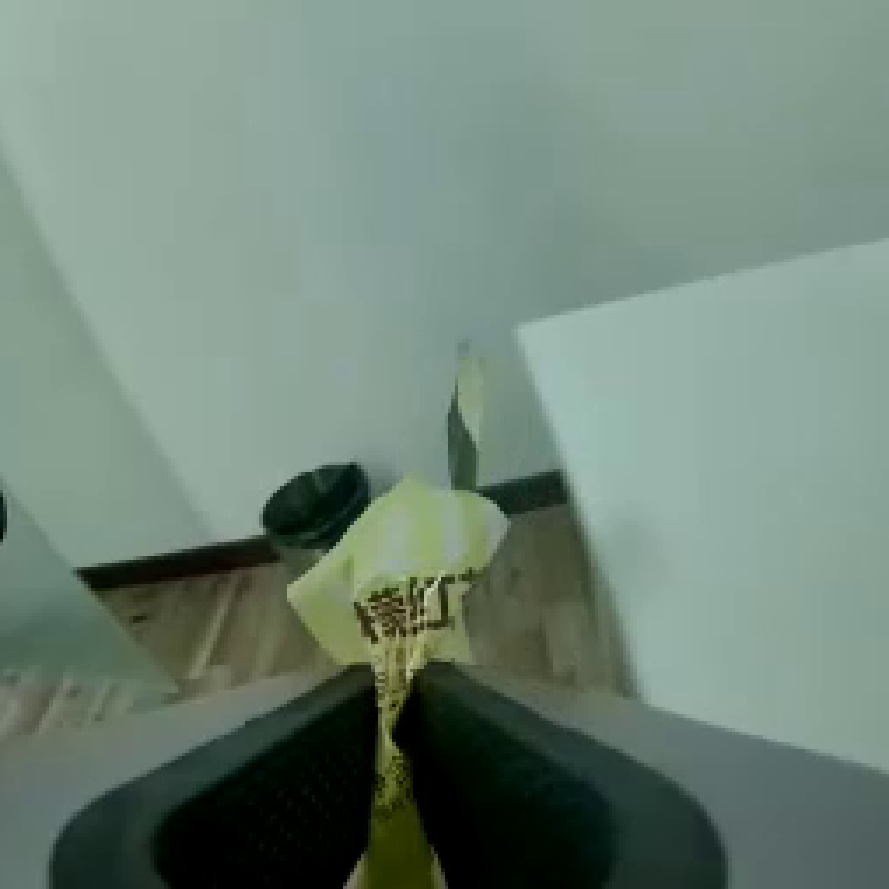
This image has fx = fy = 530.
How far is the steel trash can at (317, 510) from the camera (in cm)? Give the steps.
Actual size ≈ 25.6 cm
Edge pixels: (262, 529), (368, 493)
Size in the image = sqrt((368 - 262)^2 + (529 - 493)^2) = 112 px
Distance from the camera = focal length * actual size / size in the image = 530 * 25.6 / 112 = 121.1 cm
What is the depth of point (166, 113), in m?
0.911
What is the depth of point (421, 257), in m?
1.025
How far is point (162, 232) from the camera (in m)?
1.026
